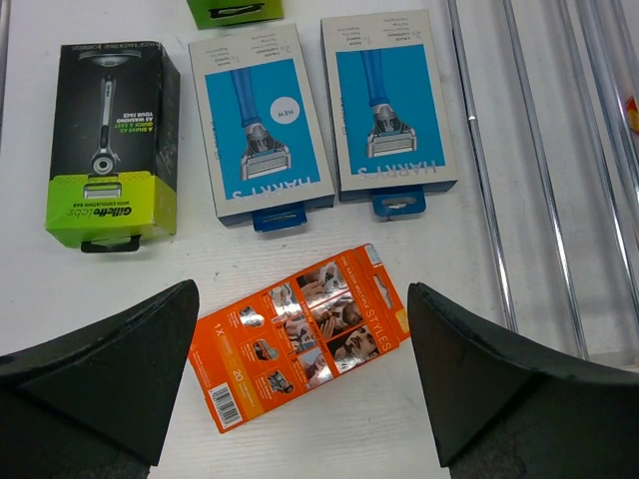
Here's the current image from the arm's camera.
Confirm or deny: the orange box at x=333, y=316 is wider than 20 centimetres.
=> no
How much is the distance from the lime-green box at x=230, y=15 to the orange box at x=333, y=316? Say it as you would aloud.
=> thirty-three centimetres
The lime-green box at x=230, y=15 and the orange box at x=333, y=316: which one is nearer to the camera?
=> the orange box
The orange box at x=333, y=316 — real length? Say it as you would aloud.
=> nineteen centimetres
